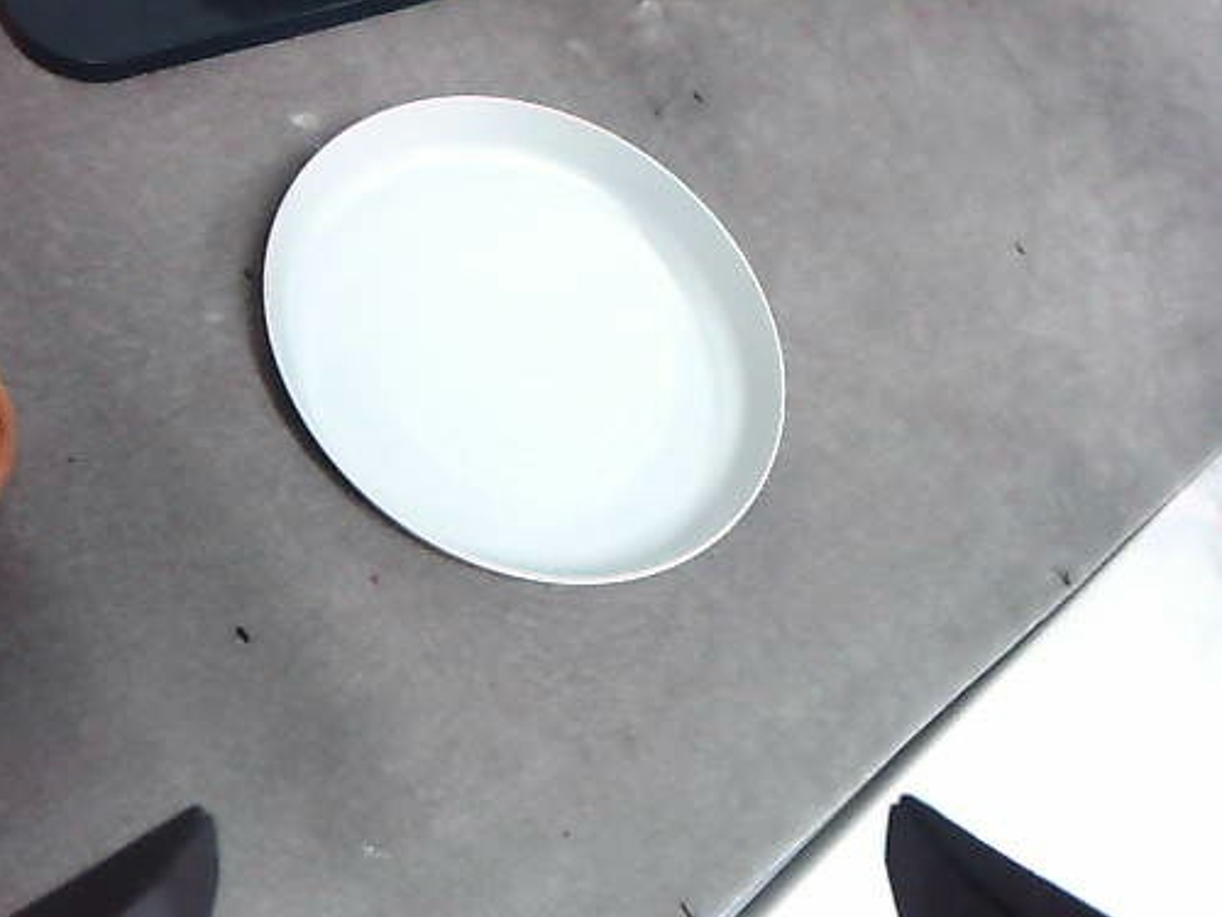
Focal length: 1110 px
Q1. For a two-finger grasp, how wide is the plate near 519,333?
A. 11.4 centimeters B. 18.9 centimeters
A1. B

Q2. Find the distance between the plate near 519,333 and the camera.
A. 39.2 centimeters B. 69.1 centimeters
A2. A

